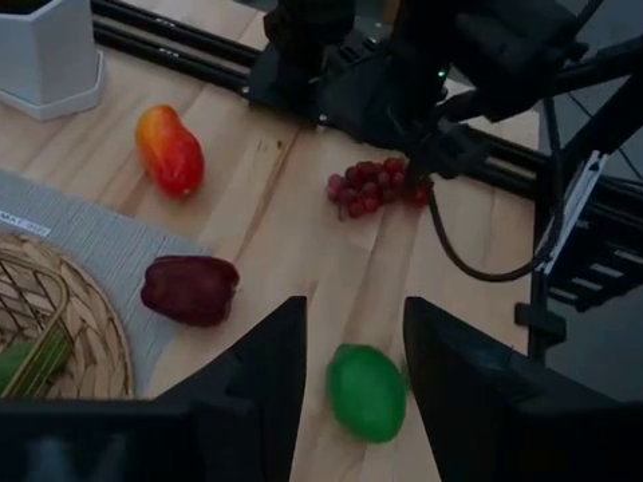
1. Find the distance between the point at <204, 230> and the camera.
The depth of the point at <204, 230> is 0.482 m.
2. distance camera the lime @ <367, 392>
The z-distance from the camera to the lime @ <367, 392> is 0.367 m.
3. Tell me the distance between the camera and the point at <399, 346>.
The point at <399, 346> has a depth from the camera of 0.460 m.
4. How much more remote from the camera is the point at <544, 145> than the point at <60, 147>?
The depth gap between the point at <60, 147> and the farther point at <544, 145> is 0.161 m.
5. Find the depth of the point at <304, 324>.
Judging by eye, the point at <304, 324> is 0.096 m from the camera.
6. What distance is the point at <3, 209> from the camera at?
Measured from the camera, the point at <3, 209> is 0.449 m away.
